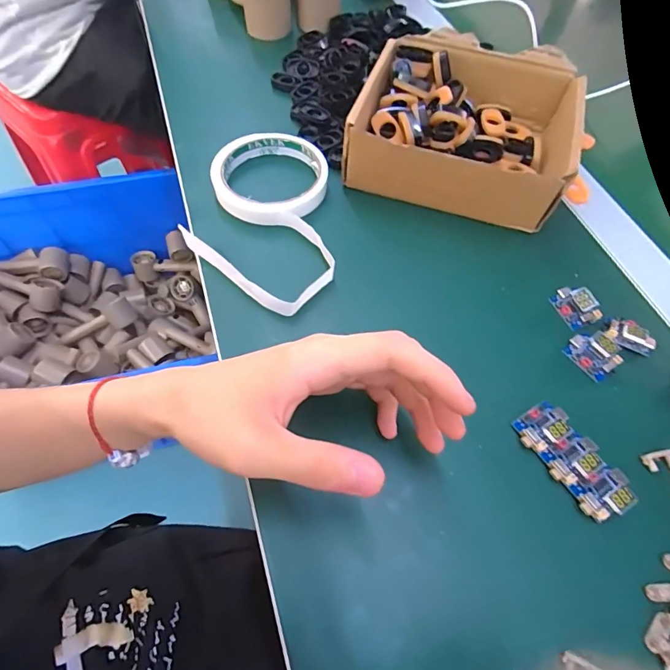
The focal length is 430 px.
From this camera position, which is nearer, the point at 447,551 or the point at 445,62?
the point at 447,551

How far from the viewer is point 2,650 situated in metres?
0.27

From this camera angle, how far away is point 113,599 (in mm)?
287

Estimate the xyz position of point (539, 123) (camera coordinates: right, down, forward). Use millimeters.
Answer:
(187, -194, 392)

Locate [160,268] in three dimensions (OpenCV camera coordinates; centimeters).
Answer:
(-42.0, -16.0, 103.2)

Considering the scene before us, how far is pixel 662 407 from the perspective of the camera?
0.876 ft

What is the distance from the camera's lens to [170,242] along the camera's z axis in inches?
39.55

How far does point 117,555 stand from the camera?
1.124ft

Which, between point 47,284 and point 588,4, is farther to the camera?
point 588,4

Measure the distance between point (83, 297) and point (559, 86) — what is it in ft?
3.20

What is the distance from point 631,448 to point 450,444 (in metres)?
0.11

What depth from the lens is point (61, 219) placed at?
905 millimetres

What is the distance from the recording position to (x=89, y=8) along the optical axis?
74.2 centimetres

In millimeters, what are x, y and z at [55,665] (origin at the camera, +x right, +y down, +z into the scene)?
(-177, 209, 272)

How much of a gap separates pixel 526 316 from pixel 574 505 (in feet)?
0.42

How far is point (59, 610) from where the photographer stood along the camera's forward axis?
0.967 feet

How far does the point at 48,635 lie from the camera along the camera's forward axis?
0.924 ft

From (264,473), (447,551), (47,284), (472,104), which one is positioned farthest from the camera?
(47,284)

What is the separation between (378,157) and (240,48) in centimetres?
32.3

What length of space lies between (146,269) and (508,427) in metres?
0.97

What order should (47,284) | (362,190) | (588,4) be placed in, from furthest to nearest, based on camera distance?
(588,4) → (47,284) → (362,190)

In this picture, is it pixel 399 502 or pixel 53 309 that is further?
pixel 53 309

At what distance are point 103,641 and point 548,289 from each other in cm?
38.0
